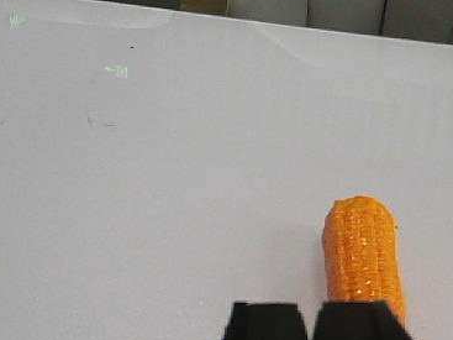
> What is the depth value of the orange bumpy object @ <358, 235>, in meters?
0.367
